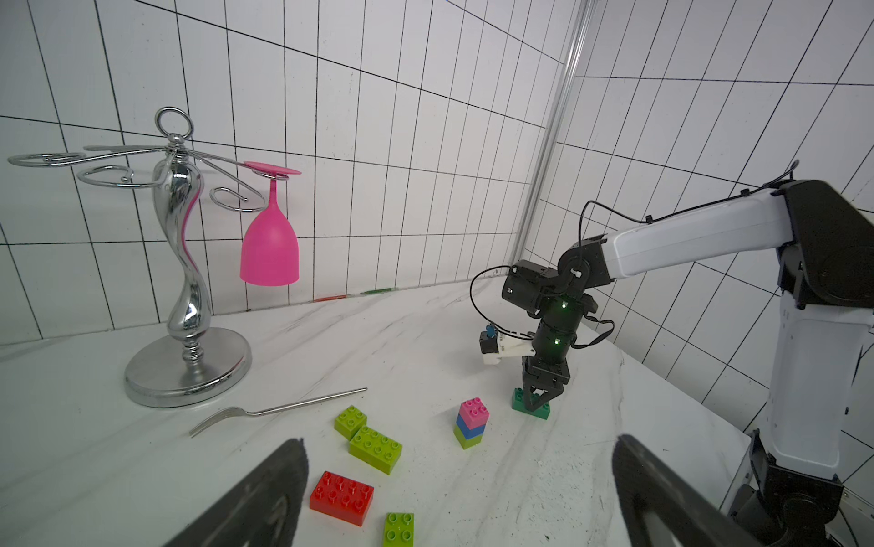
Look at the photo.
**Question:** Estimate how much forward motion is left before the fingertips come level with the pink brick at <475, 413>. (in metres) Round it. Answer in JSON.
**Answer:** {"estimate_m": 0.25}

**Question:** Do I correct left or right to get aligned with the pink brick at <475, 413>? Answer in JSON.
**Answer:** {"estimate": "right"}

